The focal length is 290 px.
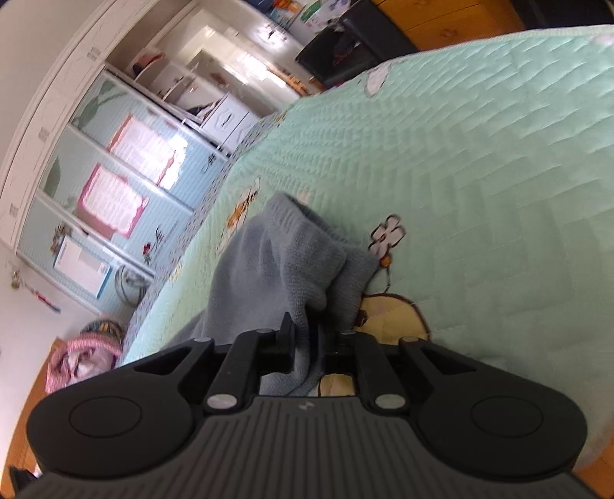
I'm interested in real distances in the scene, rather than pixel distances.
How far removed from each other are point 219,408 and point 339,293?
97 mm

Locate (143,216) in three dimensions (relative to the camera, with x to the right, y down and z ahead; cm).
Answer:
(-147.1, -29.5, 223.9)

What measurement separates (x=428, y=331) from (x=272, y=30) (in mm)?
2704

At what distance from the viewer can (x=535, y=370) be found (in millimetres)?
68

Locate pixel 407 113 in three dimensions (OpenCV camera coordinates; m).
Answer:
(0.088, -0.120, 0.222)

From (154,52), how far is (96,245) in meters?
1.942

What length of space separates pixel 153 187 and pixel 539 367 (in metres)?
2.630

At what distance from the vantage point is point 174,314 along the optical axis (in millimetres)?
579

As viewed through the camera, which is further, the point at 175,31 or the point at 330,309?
the point at 175,31

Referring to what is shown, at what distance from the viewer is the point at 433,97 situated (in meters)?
0.197

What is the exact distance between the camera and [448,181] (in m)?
0.149

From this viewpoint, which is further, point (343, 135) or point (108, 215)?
point (108, 215)

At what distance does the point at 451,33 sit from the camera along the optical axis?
0.709 metres

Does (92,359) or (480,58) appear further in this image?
(92,359)

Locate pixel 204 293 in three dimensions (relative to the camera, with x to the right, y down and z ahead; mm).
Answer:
(-178, 74, 463)

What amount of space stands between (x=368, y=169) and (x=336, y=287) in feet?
0.436

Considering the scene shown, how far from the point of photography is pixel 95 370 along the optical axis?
1170mm

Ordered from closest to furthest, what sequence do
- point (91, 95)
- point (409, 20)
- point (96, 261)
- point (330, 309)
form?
point (330, 309) → point (409, 20) → point (91, 95) → point (96, 261)

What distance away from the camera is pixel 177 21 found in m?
2.069

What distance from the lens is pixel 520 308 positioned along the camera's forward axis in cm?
8.4

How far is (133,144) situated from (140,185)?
36.8 centimetres

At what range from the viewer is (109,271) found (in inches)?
88.78

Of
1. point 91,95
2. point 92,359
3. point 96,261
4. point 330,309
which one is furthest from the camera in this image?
point 96,261
